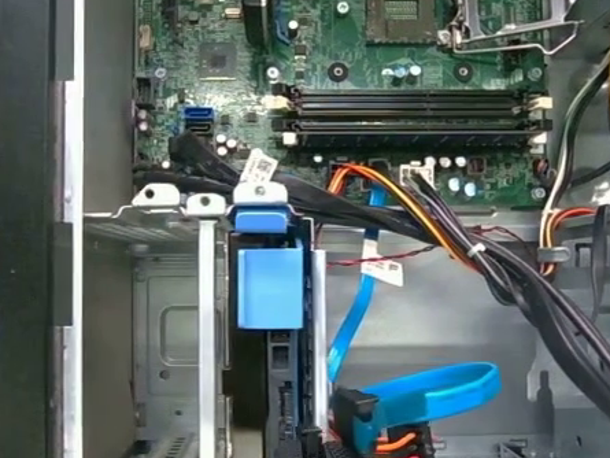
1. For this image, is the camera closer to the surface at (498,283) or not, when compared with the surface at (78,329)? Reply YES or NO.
NO
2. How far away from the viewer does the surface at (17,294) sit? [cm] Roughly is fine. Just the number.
16
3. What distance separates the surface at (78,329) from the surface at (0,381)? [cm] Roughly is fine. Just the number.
3
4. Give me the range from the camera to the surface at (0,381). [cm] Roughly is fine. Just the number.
15
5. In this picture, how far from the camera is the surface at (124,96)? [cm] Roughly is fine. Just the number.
29
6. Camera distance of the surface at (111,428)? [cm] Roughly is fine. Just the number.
25
